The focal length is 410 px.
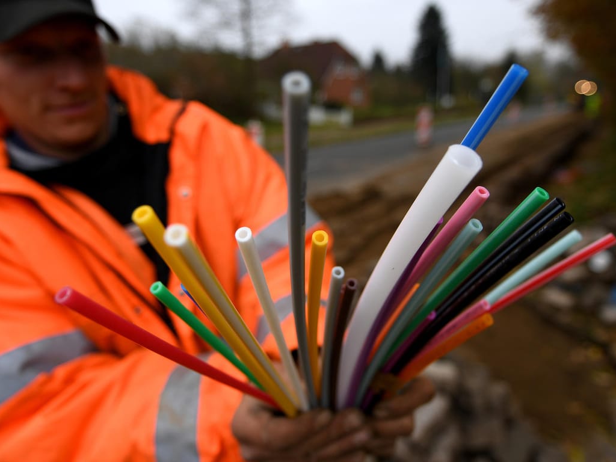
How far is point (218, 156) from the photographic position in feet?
4.04

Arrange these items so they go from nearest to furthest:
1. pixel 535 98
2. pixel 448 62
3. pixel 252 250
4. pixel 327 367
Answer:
pixel 252 250
pixel 327 367
pixel 448 62
pixel 535 98

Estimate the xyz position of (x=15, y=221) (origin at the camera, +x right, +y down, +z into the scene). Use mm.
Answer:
(-734, -25, 971)

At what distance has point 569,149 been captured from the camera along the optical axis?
37.6 ft

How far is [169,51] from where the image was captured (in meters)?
15.9

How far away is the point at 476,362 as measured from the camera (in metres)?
3.30

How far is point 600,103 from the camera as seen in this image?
14469 mm

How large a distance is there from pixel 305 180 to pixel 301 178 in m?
0.01

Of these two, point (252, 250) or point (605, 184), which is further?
point (605, 184)

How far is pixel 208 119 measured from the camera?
129cm

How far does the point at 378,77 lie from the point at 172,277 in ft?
83.7

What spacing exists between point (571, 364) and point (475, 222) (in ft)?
11.8

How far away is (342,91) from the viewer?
27.0 metres

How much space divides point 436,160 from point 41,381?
805 centimetres

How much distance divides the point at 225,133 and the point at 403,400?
90 centimetres

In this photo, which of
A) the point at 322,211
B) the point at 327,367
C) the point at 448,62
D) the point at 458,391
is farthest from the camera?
the point at 448,62

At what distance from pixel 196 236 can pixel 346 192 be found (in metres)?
5.78

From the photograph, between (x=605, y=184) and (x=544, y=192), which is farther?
(x=605, y=184)

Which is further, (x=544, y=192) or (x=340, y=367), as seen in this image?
(x=340, y=367)

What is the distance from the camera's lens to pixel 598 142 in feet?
40.8

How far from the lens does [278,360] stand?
82 cm

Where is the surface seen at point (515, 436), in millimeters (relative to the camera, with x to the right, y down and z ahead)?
(1182, 1180, 2450)

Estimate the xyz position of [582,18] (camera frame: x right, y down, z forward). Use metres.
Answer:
(4.47, -3.48, 7.09)
